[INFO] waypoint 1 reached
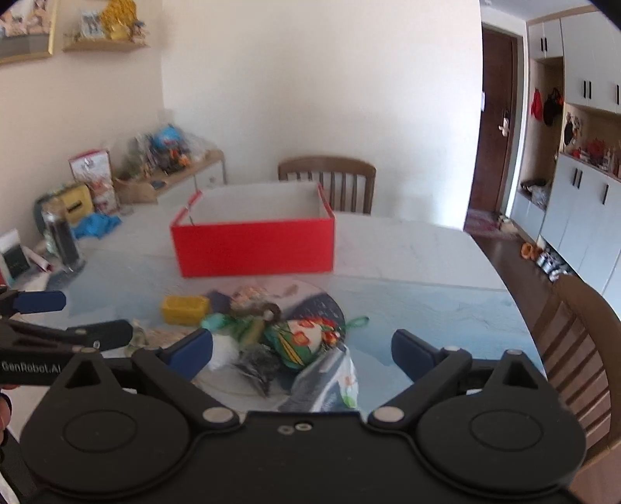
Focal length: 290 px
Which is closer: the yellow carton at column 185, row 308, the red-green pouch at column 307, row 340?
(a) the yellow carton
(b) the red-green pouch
b
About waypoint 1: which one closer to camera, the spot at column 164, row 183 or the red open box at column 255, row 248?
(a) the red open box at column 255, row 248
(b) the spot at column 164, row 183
a
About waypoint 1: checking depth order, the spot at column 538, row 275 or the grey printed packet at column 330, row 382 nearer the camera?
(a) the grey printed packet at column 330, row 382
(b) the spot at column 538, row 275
a
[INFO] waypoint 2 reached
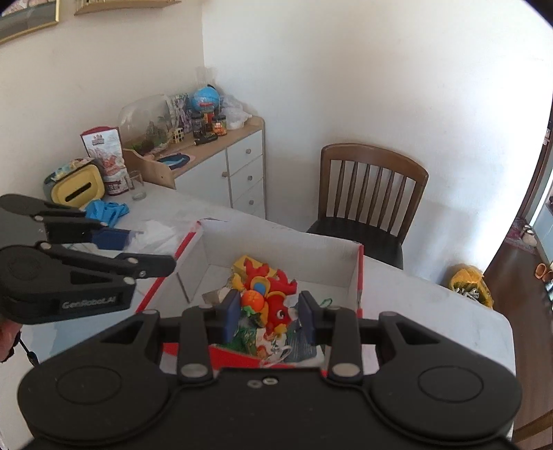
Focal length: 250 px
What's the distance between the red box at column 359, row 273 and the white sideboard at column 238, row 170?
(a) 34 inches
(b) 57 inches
a
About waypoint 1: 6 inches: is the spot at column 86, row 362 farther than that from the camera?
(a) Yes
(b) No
b
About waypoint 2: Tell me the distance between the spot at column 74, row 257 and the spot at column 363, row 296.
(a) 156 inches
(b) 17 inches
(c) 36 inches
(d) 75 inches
b
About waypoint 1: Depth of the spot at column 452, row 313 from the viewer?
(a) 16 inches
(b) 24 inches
a
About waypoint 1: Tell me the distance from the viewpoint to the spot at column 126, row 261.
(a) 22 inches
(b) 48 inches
a
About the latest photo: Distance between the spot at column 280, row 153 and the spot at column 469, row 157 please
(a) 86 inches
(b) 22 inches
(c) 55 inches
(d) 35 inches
d
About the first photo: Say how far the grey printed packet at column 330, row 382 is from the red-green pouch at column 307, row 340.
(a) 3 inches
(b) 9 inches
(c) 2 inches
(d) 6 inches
a
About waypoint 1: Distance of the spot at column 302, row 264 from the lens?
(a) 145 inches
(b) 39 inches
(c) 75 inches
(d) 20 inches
d
